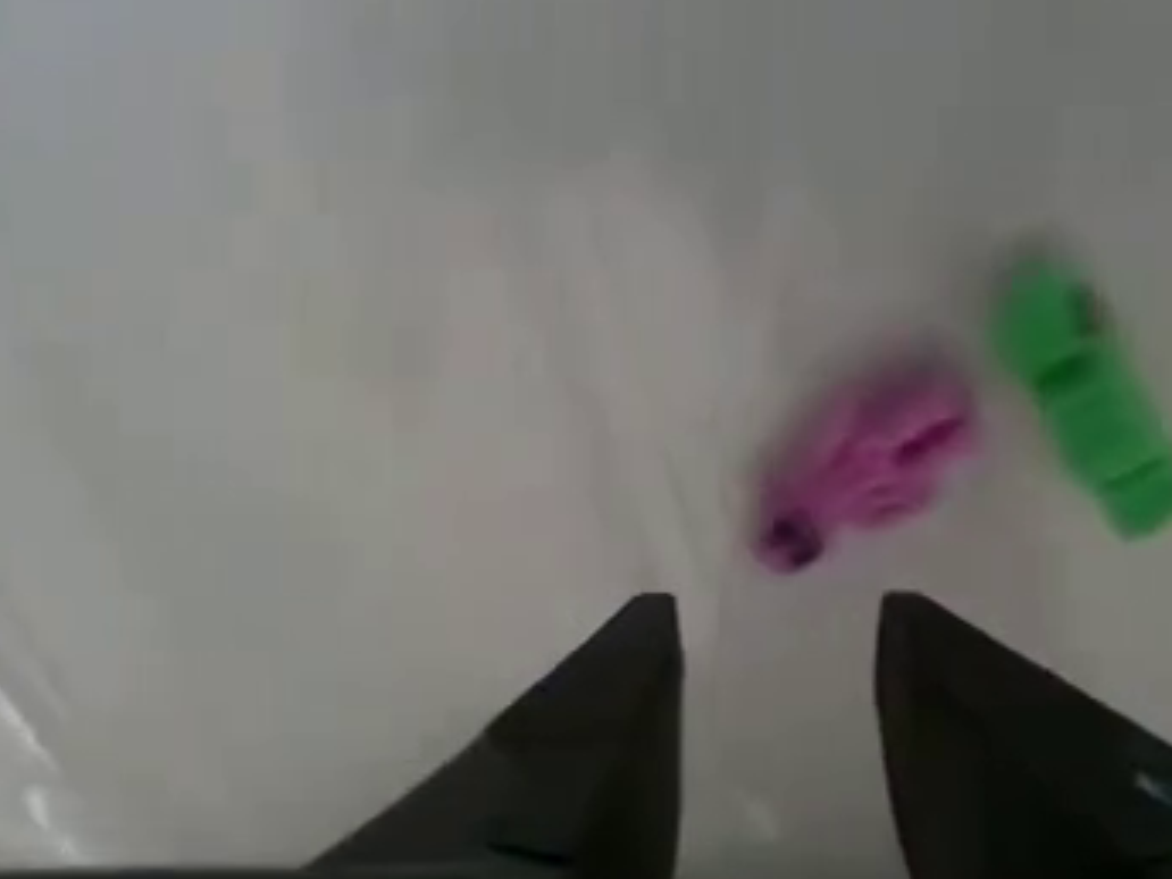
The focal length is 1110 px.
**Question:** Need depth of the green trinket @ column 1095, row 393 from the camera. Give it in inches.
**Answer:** 4.8 inches

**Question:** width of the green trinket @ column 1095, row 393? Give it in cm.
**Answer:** 1.1 centimeters

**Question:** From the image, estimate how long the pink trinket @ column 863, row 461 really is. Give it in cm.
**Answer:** 2.8 centimeters

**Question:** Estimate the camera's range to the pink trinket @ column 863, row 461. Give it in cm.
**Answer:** 13.0 centimeters

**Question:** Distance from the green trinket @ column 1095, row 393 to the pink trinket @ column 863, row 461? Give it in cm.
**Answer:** 2.7 centimeters

